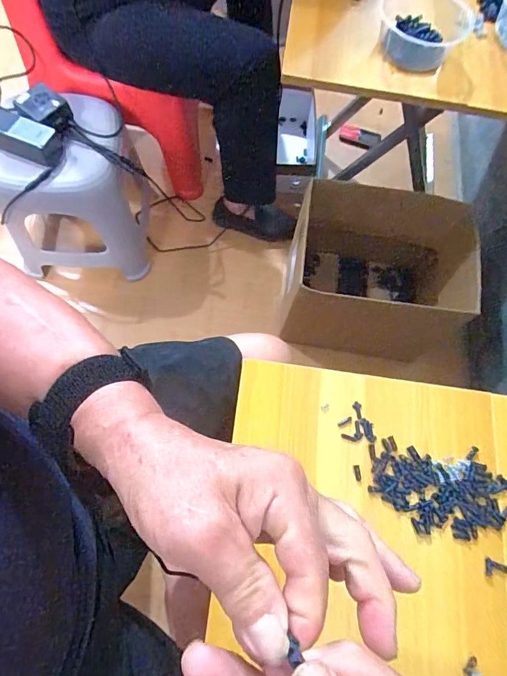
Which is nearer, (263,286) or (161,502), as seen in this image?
(161,502)

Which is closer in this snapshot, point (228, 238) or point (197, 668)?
point (197, 668)

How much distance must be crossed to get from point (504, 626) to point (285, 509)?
1.227ft

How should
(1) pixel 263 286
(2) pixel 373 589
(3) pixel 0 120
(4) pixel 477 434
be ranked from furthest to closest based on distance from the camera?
(1) pixel 263 286 > (3) pixel 0 120 > (4) pixel 477 434 > (2) pixel 373 589

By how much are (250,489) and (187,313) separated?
0.945 metres

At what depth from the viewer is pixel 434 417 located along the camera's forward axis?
46.5 centimetres

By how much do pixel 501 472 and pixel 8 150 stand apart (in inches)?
39.69

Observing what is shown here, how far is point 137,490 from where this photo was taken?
179 millimetres

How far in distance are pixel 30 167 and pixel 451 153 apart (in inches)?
45.02

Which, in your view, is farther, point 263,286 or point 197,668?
point 263,286

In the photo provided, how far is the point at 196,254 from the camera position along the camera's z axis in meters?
1.152

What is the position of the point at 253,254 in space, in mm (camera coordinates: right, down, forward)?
(0, -228, 1149)

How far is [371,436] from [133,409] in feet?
1.051

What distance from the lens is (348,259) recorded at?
1.120 meters

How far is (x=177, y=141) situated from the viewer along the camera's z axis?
1165 mm

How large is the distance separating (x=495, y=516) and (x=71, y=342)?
450 mm

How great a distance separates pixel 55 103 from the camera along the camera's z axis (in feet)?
2.797

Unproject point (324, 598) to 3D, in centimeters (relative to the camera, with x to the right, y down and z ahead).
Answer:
(2.9, 10.9, 16.5)

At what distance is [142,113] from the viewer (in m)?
1.057

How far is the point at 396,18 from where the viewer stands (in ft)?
2.361

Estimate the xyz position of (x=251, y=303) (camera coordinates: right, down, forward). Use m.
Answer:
(-0.006, -0.087, 1.089)

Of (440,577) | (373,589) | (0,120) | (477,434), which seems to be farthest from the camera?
(0,120)

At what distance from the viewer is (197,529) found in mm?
161
